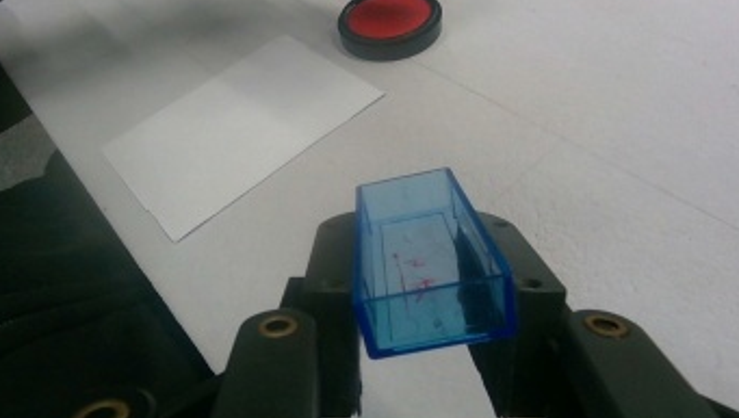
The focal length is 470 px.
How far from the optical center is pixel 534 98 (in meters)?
0.265

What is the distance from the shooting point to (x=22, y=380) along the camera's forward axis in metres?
0.195

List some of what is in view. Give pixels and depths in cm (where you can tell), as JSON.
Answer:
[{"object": "clear blue stamp cap", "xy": [430, 263]}, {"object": "dark sleeve", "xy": [9, 291], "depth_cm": 22.3}]

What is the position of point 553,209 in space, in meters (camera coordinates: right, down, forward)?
(0.086, 0.000, 0.220)

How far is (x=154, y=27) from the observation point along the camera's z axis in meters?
0.373

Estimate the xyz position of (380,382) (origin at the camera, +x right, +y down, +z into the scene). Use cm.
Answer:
(0.4, 6.8, 18.2)

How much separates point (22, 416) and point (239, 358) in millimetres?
187

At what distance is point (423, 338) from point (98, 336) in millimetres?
205

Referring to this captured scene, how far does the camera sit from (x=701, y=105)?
24.6 centimetres

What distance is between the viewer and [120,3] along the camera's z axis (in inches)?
15.96

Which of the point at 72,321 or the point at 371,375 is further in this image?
the point at 72,321

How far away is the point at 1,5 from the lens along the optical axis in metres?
0.431

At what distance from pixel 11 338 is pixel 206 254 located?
88 mm

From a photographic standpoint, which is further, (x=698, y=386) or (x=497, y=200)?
(x=497, y=200)

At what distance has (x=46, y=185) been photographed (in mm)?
362

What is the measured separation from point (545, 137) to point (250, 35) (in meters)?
0.222

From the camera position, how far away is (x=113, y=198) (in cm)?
26.5

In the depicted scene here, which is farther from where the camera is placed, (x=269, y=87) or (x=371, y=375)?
(x=269, y=87)
